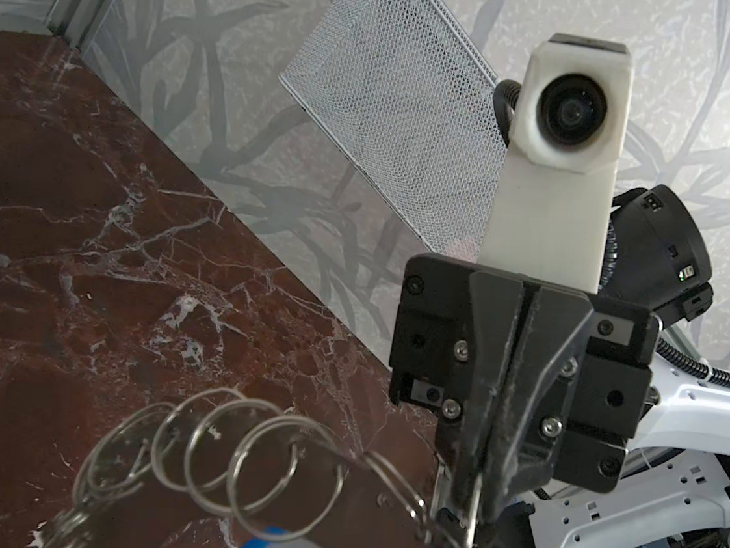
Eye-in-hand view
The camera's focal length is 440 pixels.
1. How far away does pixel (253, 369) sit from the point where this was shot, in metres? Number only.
0.526
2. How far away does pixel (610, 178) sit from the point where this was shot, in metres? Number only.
0.138
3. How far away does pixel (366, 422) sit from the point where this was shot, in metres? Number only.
0.587
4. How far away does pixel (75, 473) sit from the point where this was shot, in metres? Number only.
0.364
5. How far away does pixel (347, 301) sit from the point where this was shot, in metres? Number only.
0.754
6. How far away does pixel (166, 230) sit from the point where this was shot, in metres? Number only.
0.574
